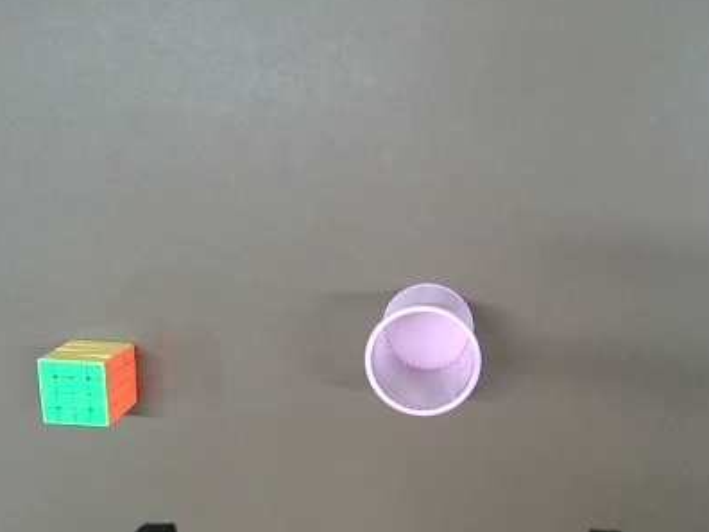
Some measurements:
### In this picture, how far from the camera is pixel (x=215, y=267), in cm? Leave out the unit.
64.7

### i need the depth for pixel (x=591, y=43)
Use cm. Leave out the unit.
56.6

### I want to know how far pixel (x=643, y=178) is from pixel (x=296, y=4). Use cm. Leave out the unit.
32.7

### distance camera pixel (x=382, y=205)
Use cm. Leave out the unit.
61.5

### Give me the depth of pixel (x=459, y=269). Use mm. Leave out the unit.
615

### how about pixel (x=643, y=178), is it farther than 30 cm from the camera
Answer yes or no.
Yes

